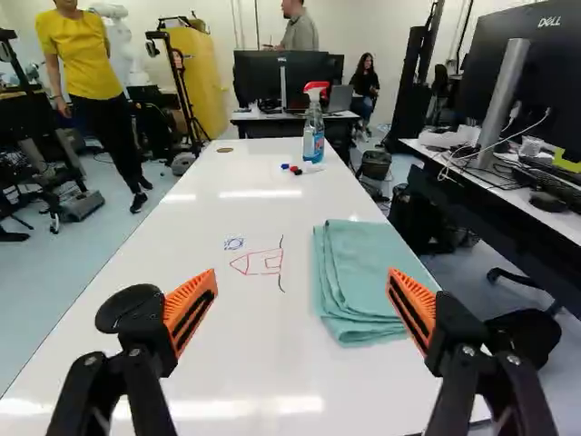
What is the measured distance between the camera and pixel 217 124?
4197 mm

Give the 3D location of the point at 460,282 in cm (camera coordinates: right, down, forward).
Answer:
(100.5, 34.9, 134.0)

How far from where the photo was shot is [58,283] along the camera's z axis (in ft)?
4.218

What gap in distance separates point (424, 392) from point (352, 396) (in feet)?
0.267

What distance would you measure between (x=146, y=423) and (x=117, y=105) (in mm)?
2267

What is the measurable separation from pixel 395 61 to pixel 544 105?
4583 mm

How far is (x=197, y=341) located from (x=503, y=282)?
1779 millimetres

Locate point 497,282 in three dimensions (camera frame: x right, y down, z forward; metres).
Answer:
(1.244, 0.351, 1.337)

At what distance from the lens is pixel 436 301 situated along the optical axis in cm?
12.1

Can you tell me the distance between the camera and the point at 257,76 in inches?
65.00

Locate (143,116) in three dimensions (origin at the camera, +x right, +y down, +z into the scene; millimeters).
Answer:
(-1987, -1410, 2743)

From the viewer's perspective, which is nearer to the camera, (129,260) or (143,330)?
(143,330)

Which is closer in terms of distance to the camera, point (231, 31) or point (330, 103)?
point (330, 103)

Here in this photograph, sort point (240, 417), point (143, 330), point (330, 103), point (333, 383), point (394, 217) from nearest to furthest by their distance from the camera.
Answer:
1. point (143, 330)
2. point (240, 417)
3. point (333, 383)
4. point (394, 217)
5. point (330, 103)

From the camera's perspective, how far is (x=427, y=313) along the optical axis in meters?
0.124

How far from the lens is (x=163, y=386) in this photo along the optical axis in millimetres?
244

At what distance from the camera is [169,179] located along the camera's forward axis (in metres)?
2.584

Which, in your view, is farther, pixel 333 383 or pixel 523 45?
pixel 523 45

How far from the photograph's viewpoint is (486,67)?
0.657 metres

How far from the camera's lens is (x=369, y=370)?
0.259 m

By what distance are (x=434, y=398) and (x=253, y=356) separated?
0.693 feet

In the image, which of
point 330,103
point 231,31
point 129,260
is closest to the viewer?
point 129,260

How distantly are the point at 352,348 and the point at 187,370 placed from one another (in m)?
0.206
